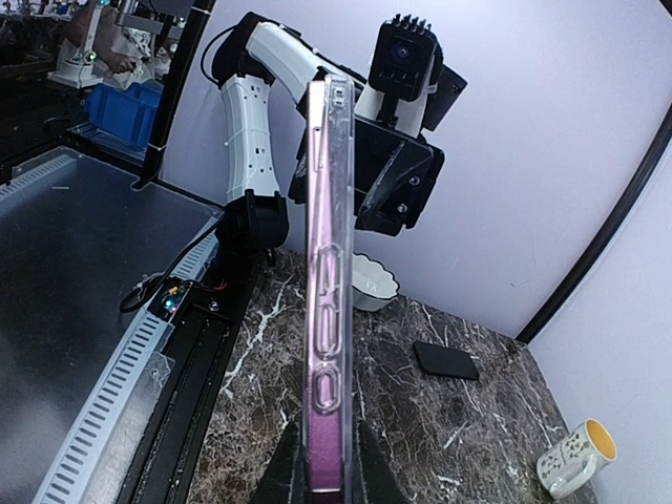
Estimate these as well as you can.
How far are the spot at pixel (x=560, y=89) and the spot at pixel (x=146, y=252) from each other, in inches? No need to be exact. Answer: 33
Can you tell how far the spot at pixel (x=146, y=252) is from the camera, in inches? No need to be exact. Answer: 20
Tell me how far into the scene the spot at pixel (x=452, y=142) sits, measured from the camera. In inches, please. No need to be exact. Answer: 26
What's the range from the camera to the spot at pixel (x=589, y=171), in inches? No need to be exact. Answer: 26
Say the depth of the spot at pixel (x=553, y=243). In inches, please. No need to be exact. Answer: 30
